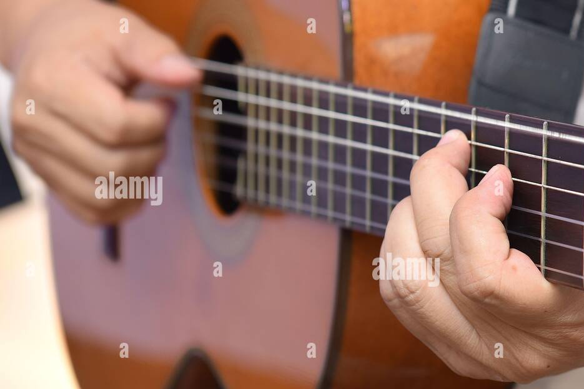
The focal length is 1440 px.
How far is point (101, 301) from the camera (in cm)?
80.7
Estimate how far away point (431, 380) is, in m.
0.649
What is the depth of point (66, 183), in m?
0.741
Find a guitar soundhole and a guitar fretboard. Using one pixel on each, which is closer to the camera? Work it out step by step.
Guitar soundhole: pixel (222, 130), depth ≈ 71.4 cm
Guitar fretboard: pixel (549, 162), depth ≈ 50.3 cm
Depths: 50.3 < 71.4
Answer: guitar fretboard
